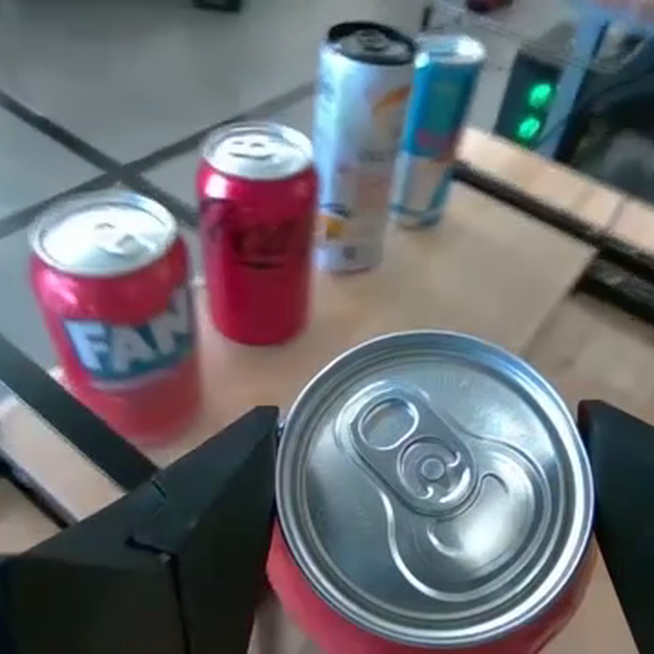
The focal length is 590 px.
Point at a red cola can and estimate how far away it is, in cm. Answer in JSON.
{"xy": [258, 227], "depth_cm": 29.8}
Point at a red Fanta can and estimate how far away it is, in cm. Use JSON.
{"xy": [119, 311], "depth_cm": 23.4}
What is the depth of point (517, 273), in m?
0.455
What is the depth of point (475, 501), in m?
0.091
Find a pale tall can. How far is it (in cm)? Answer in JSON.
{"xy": [360, 147], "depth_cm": 34.6}
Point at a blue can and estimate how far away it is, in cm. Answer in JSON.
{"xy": [433, 106], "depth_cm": 39.0}
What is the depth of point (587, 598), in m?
0.332
